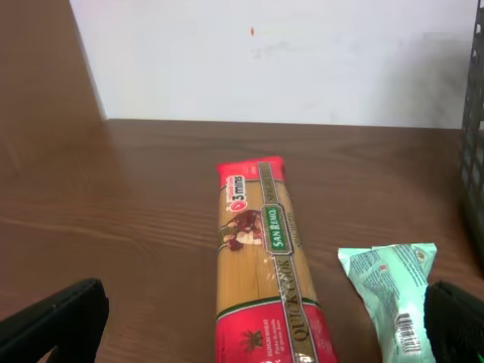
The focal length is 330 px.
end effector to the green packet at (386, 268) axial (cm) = 13.3
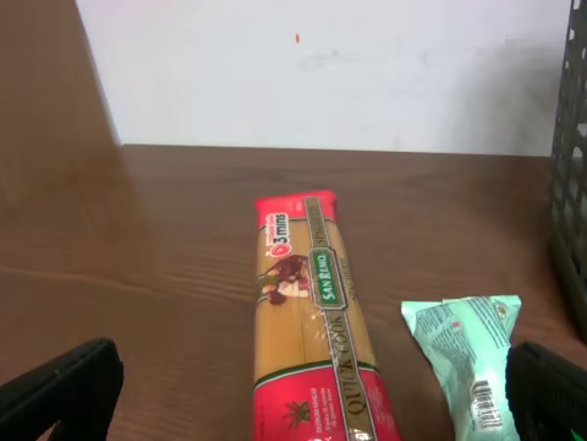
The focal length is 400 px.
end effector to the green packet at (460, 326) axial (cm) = 13.3
